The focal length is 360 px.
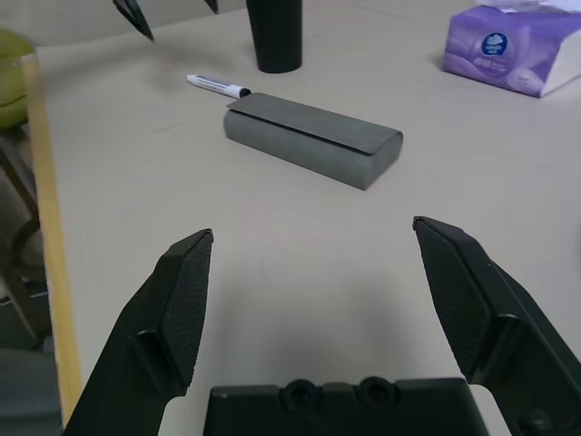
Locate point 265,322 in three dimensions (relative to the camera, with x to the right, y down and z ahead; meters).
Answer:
(-0.011, 0.058, 0.197)

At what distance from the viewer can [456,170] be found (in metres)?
0.287

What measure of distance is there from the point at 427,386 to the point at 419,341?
0.130 metres

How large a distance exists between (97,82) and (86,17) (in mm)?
543

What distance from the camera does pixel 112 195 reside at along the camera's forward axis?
0.979 feet

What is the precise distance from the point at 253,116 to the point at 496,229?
218 mm

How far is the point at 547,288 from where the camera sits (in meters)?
0.198

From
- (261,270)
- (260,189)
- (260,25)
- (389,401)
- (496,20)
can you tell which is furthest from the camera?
(260,25)

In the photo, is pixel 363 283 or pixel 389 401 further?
pixel 363 283

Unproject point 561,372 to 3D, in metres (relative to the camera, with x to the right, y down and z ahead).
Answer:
(0.052, 0.029, 0.066)

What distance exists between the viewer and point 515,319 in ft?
0.251

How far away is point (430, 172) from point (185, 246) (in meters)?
0.235

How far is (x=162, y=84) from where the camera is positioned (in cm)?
47.5

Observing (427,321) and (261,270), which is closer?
(427,321)

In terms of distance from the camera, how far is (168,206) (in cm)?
28.1

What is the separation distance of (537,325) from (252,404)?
0.061 meters

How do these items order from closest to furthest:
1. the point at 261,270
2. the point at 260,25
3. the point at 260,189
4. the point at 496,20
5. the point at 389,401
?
the point at 389,401 < the point at 261,270 < the point at 260,189 < the point at 496,20 < the point at 260,25

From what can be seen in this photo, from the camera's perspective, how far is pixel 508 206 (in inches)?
9.82

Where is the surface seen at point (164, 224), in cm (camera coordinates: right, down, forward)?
(-9.0, 0.6, 26.5)

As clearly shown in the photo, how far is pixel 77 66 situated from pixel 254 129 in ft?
1.340

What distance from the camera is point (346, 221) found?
25.3 centimetres

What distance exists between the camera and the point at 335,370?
17.3cm

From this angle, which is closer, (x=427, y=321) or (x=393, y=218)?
(x=427, y=321)
